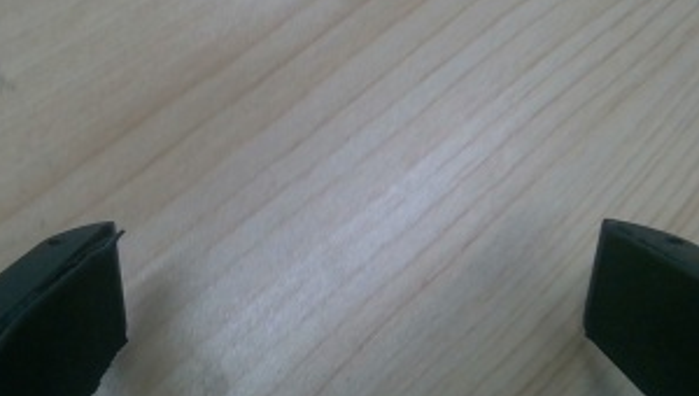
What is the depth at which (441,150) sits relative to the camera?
12.4cm

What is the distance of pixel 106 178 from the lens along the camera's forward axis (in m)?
0.116

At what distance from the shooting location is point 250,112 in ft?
0.412

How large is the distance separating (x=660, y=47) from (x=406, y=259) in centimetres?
9.0

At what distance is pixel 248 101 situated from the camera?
127 mm

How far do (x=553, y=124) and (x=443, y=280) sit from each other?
0.049 meters

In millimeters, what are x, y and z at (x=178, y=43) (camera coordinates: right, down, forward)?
(-46, -42, 133)

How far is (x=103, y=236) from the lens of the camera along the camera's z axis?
0.080 m

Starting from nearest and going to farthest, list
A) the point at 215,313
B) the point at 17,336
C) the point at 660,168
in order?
the point at 17,336 → the point at 215,313 → the point at 660,168

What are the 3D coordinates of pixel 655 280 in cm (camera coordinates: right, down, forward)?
(4.5, 1.2, 7.9)

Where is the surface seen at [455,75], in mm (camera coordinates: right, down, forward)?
(27, -31, 133)

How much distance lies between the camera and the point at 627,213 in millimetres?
121

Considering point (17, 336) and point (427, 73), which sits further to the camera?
point (427, 73)

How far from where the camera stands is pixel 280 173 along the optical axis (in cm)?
11.9

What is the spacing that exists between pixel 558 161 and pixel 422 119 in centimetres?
3.3

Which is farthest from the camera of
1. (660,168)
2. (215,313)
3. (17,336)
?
(660,168)

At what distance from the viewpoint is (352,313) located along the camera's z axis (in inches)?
4.23

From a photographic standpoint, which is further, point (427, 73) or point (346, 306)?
point (427, 73)

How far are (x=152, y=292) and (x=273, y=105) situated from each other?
0.176 ft

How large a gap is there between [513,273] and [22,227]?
112 mm

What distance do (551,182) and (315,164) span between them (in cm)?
5.5

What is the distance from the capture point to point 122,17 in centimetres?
13.6

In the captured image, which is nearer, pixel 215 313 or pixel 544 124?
pixel 215 313
